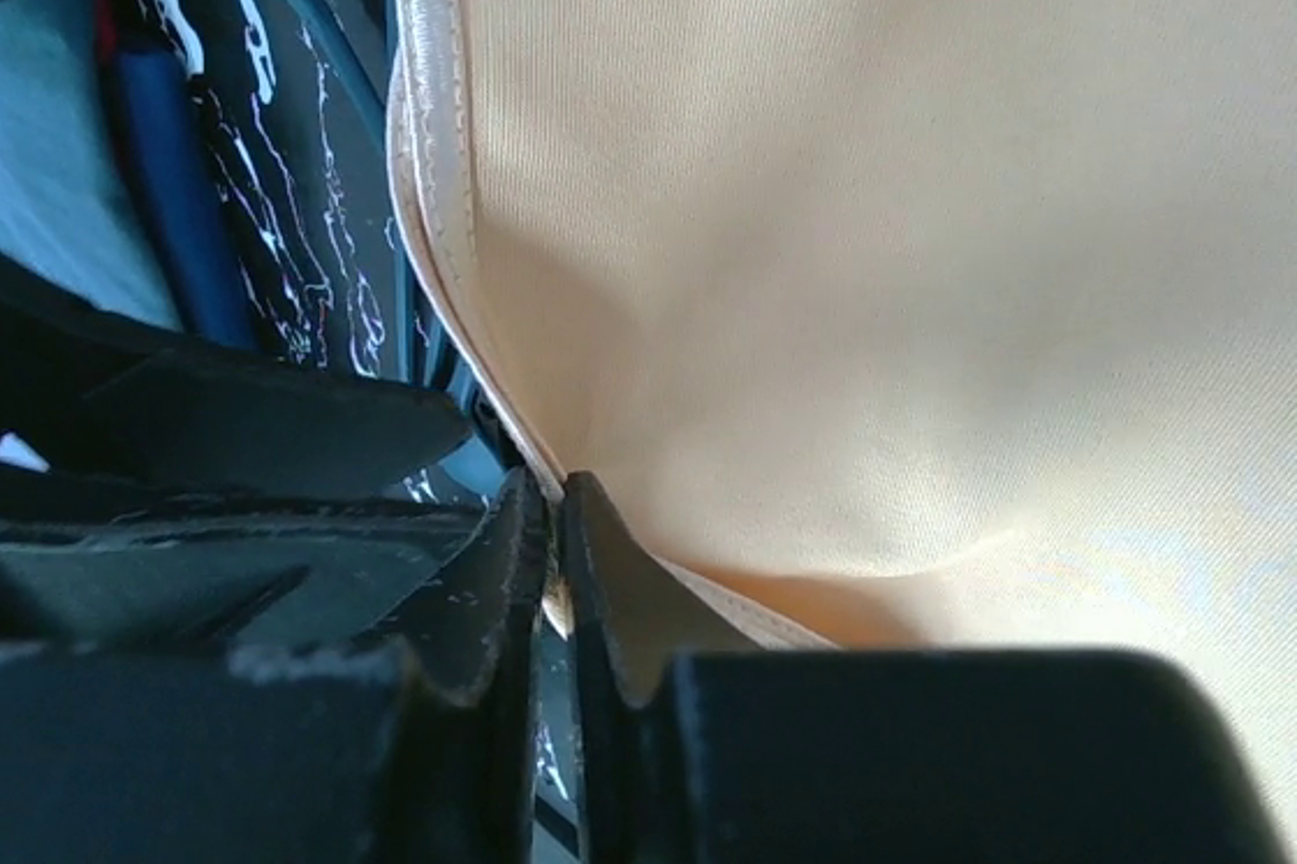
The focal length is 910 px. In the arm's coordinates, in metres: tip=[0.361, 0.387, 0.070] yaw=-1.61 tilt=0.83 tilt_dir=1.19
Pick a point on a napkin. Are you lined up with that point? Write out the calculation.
Napkin: at (858, 193)
Going straight down, the gripper lands at: (735, 360)
Error right in the image: about 0.017 m
Error up in the image: about 0.040 m
Image right, in the arm's axes = (cos(yaw), sin(yaw)) = (cos(-1.61), sin(-1.61)) = (-0.039, -0.999)
Image up, in the arm's axes = (-sin(yaw), cos(yaw)) = (0.999, -0.039)
Move = error right * image right + error up * image up = 0.017 * (-0.039, -0.999) + 0.040 * (0.999, -0.039) = (0.039, -0.019) m
Goal = tip + move = (0.361, 0.387) + (0.039, -0.019) = (0.400, 0.368) m
Length of the move = sqrt(0.039^2 + (-0.019)^2) = 0.043 m
Lined up (within 0.02 m)? 0.043 >= 0.02, so no
